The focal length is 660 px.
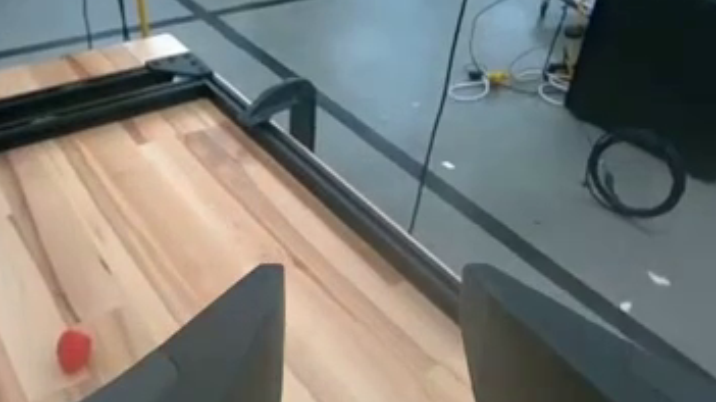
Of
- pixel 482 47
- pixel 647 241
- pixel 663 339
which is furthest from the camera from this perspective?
pixel 482 47

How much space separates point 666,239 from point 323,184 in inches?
65.78

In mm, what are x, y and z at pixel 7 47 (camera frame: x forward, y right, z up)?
(2580, -1436, 626)

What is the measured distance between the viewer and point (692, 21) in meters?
2.098

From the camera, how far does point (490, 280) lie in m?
0.098

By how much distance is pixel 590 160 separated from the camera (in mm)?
2158

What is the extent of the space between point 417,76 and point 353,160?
0.714 meters

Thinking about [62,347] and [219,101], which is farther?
[219,101]

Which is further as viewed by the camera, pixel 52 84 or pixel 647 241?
pixel 647 241

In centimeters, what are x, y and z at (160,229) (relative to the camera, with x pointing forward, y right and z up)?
(57.0, -17.4, -2.5)

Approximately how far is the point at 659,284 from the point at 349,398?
5.303 ft

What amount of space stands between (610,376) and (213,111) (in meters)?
0.704

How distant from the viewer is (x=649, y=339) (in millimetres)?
1679

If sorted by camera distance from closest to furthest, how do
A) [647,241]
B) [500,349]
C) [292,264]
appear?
1. [500,349]
2. [292,264]
3. [647,241]

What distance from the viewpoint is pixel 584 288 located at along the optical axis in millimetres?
1802

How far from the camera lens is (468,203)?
206.9 centimetres

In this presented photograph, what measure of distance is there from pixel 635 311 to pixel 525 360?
1.824 m

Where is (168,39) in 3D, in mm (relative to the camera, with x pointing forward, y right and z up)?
(854, -253, 215)

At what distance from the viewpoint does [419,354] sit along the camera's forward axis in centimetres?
49.5

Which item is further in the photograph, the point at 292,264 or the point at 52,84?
the point at 52,84

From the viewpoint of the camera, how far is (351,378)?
472mm

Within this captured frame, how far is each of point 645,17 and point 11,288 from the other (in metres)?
2.195

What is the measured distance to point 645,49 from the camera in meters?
2.248
